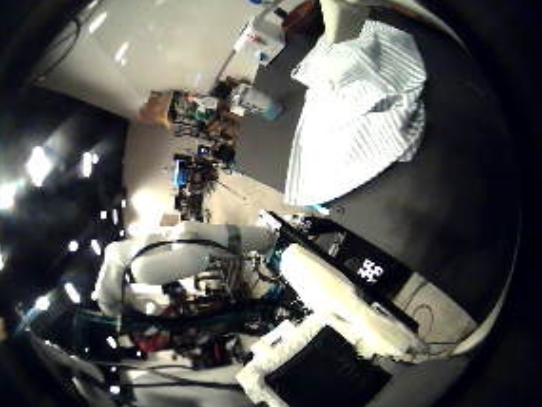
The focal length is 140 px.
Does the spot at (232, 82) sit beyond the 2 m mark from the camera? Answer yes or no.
No.
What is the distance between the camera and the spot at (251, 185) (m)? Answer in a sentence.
The spot at (251, 185) appears at a camera distance of 2.25 m.
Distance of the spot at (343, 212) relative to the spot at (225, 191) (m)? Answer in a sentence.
A string stretched from the spot at (225, 191) to the spot at (343, 212) would measure 3.28 m.
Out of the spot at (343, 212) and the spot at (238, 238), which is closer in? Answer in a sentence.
Between the spot at (238, 238) and the spot at (343, 212), the nearer to the camera turns out to be the spot at (343, 212).
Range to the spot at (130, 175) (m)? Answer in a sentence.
The distance from the camera to the spot at (130, 175) is 4.06 m.
